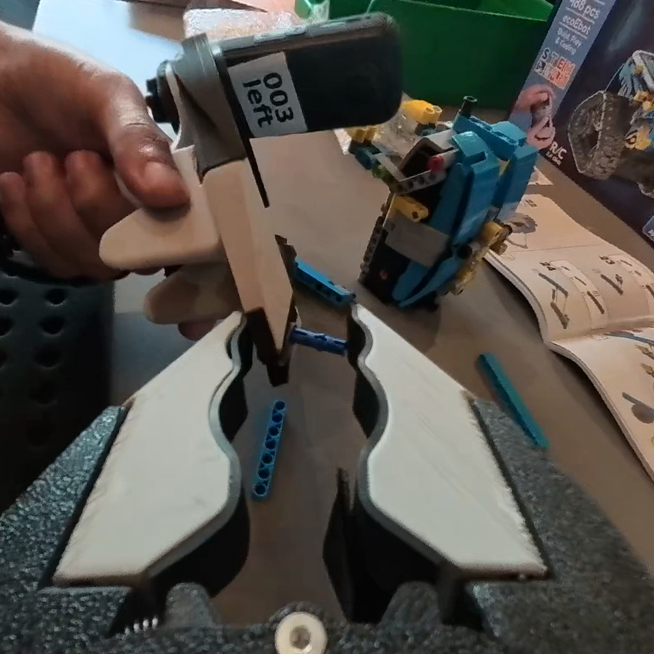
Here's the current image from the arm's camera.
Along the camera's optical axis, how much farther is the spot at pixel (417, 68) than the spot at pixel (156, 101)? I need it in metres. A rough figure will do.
Close to 0.31 metres.

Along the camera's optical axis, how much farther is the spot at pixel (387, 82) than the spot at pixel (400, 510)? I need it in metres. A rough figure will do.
Close to 0.15 metres.

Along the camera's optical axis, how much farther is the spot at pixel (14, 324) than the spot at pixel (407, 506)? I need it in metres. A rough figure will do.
Close to 0.15 metres.

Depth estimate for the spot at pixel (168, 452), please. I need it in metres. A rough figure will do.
Around 0.08 metres.

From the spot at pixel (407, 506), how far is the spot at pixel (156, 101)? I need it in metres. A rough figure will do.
I'd say 0.23 metres.

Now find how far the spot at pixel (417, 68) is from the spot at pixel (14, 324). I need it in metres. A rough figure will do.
Roughly 0.51 metres in a straight line.

